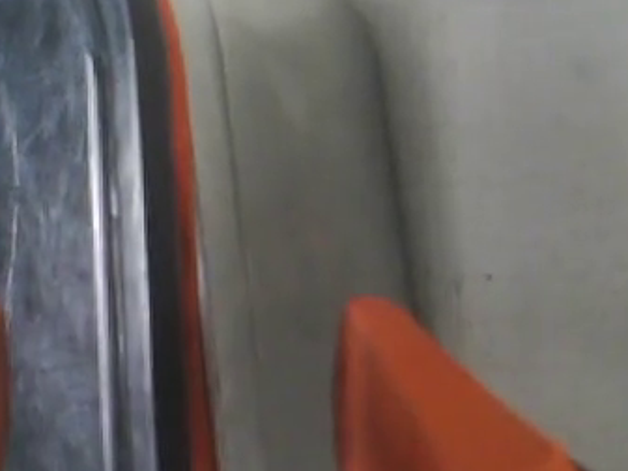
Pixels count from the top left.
end effector tip to the lid distance - 6.3 centimetres
